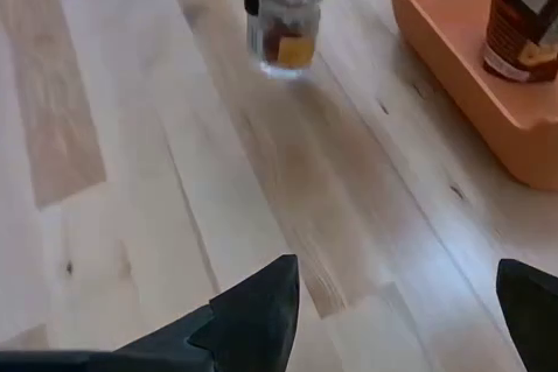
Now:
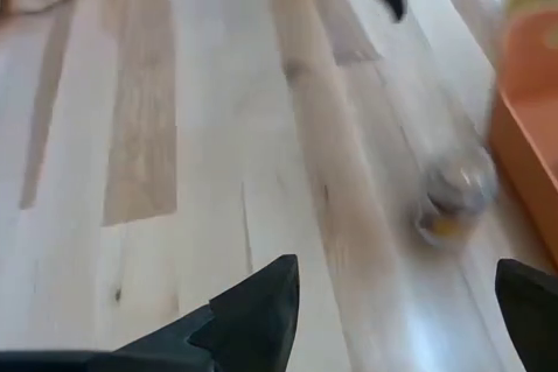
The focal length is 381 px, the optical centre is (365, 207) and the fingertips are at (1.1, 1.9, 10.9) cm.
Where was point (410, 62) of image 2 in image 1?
out of view
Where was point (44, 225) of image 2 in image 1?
out of view
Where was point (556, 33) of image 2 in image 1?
out of view
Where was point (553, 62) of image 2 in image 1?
out of view
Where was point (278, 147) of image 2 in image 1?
[194, 93]
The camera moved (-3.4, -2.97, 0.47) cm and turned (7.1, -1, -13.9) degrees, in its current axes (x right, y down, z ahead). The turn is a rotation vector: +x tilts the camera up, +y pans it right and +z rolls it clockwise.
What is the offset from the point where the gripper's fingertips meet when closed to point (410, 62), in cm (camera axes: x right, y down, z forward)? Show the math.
Match in image 1: out of view, so can't triangulate
Depth by eye ≈ 31.8 cm
Right of the camera = (x - centre x) × depth / focal length = (410 - 365) × 31.8 / 381 = 3.8 cm
Down from the camera = (y - centre y) × depth / focal length = (62 - 207) × 31.8 / 381 = -12.1 cm
Offset = (right, down, depth) - fingertips = (3.8, -12.1, 31.8) - (1.1, 1.9, 10.9) = (2.7, -14.0, 20.9) cm
Is that point where the fingertips would close? no
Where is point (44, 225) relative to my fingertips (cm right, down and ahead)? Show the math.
Match in image 1: out of view, so can't triangulate
Depth by eye ≈ 23.1 cm
Right of the camera ≈ -19.7 cm
Down from the camera ≈ 1.1 cm
Offset = (right, down, depth) - fingertips = (-19.7, 1.1, 23.1) - (1.1, 1.9, 10.9) = (-20.8, -0.8, 12.2) cm
Is that point where the fingertips would close? no
